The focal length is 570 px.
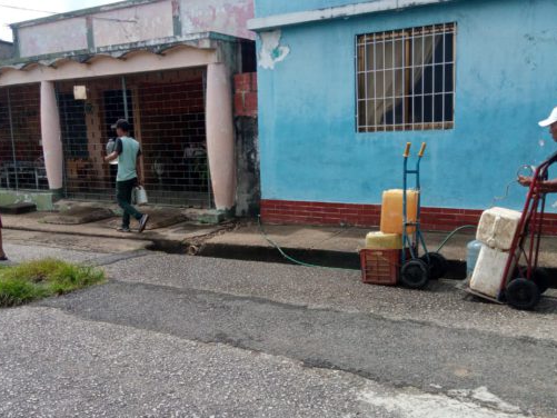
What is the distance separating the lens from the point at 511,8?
689 cm

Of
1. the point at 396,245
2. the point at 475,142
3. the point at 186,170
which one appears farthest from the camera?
the point at 186,170

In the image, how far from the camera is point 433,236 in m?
7.58

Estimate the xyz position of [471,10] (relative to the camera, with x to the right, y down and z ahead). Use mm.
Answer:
(2390, -2454, 7118)

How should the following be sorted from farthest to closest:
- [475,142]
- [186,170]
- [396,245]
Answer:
[186,170] → [475,142] → [396,245]

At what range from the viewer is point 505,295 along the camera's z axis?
5201mm

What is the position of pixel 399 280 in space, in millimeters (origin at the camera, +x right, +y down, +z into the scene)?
(1266, 750, 5999)

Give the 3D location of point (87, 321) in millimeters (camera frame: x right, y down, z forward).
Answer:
(-1737, 1025, 5128)

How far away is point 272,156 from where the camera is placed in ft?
29.0

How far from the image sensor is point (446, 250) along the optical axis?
6.80 m

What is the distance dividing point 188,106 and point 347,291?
18.8 ft

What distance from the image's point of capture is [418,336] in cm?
454

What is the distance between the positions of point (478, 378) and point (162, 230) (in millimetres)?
6205

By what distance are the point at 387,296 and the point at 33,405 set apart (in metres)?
3.41

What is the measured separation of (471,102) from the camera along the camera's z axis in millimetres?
7260

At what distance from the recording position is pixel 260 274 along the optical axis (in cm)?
677

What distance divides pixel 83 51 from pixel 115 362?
752 cm

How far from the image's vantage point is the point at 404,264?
590 cm

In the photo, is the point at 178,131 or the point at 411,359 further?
the point at 178,131

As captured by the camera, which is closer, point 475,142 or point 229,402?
point 229,402

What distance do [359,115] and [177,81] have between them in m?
4.07

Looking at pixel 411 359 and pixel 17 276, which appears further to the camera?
pixel 17 276

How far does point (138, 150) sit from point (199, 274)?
319 centimetres
